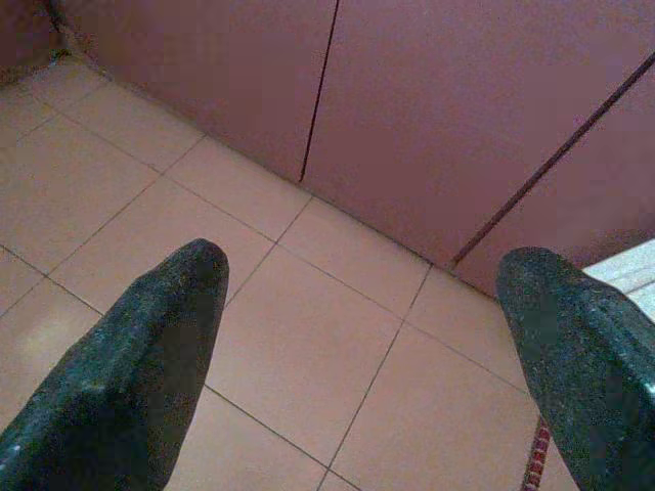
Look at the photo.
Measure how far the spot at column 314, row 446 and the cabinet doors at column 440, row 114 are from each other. 21.5 inches
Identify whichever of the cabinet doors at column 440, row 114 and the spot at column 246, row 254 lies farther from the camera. the spot at column 246, row 254
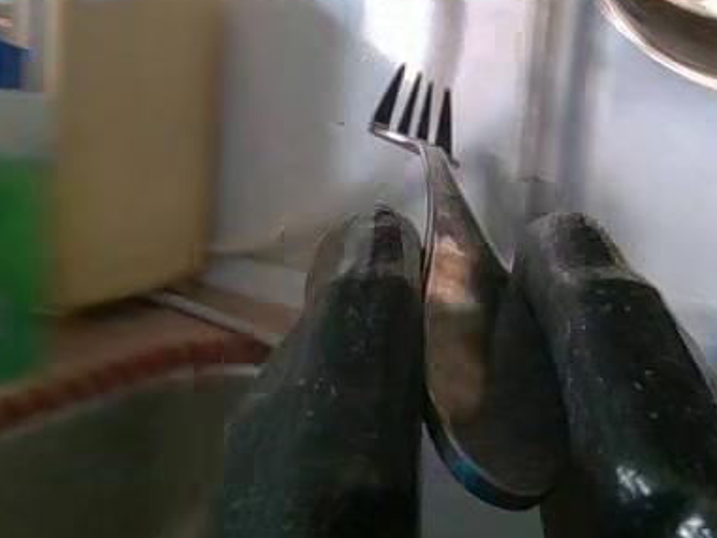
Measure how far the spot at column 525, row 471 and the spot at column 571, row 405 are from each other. 0.3 inches
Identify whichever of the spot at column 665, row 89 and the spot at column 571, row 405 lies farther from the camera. the spot at column 665, row 89
